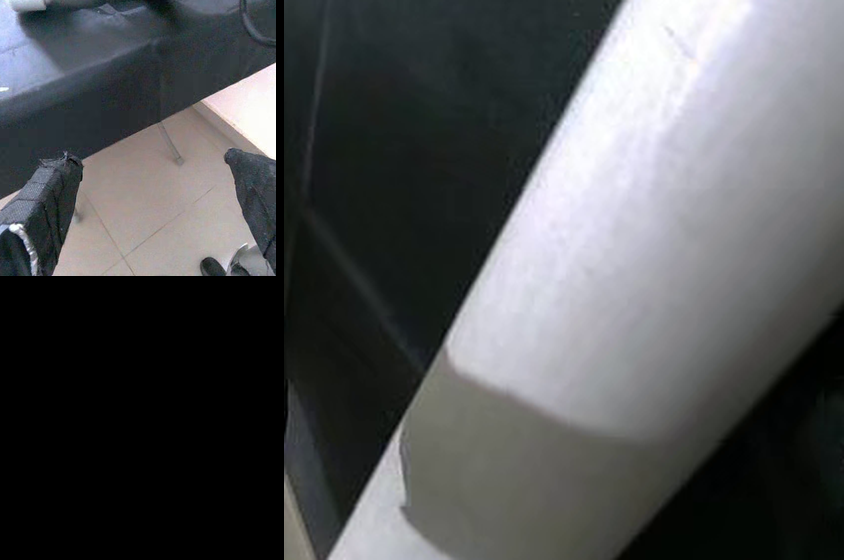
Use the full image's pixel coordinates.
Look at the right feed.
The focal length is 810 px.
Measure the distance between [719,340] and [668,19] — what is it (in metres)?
0.03

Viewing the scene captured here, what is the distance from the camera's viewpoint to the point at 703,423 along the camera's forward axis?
8.0cm

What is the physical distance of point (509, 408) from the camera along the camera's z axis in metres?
0.08

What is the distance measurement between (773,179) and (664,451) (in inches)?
1.15

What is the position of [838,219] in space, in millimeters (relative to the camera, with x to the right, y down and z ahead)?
(22, -5, 69)

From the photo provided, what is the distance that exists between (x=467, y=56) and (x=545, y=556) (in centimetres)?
8.4

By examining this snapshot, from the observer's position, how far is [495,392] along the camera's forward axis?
0.08 meters

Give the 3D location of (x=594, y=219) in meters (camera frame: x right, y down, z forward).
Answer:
(0.002, -0.005, 0.072)

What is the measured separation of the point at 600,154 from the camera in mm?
72

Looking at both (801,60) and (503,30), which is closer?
(801,60)

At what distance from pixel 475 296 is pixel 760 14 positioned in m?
0.04

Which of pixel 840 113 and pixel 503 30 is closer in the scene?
pixel 840 113

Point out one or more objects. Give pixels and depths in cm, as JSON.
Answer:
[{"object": "leg", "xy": [682, 205], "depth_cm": 6.9}]

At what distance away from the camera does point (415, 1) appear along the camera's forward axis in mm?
147

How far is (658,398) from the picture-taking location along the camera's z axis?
7.7 centimetres

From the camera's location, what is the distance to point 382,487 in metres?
0.10

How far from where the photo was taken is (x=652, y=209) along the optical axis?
70mm
